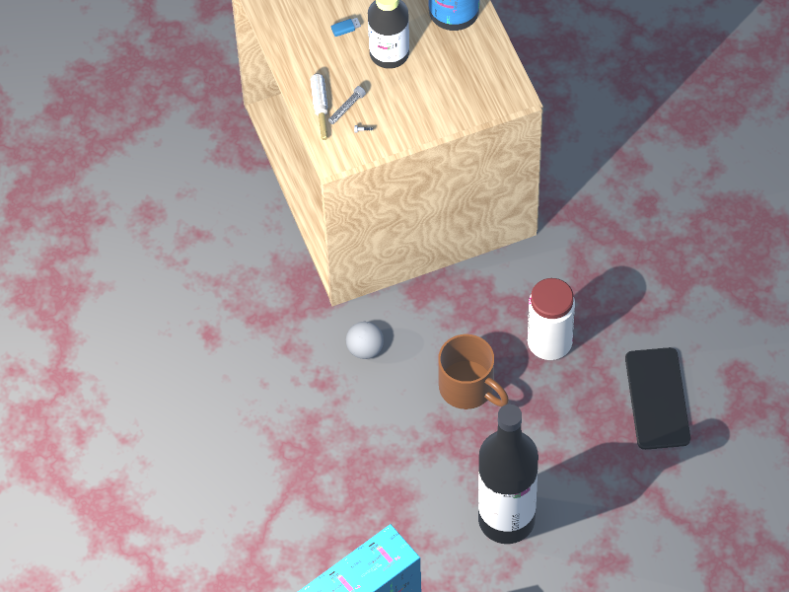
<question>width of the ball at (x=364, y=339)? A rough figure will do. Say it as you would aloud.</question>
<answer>Five centimetres</answer>
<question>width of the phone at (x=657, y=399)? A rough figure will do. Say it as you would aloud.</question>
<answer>Seven centimetres</answer>
